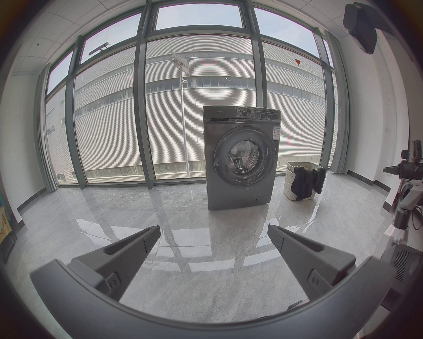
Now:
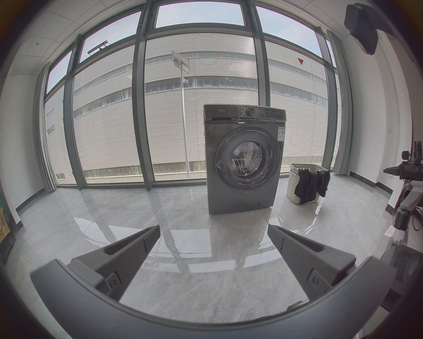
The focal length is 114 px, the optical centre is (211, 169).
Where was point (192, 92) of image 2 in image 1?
[191, 92]
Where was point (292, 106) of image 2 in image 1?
[291, 105]
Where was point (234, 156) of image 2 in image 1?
[231, 154]
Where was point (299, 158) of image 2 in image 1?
[298, 158]
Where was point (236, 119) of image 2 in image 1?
[234, 120]
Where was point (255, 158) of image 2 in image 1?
[252, 156]
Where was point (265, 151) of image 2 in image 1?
[261, 149]
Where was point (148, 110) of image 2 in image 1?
[148, 110]
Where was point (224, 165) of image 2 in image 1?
[222, 163]
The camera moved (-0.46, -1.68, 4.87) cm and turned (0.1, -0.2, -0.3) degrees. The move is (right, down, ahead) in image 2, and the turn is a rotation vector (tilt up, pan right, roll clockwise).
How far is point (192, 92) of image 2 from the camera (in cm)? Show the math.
In image 1: (191, 92)
Lens distortion: too large to triangulate
Depth: about 115.4 cm
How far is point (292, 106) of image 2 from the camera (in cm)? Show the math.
In image 1: (291, 105)
Lens distortion: too large to triangulate
Depth: about 126.6 cm
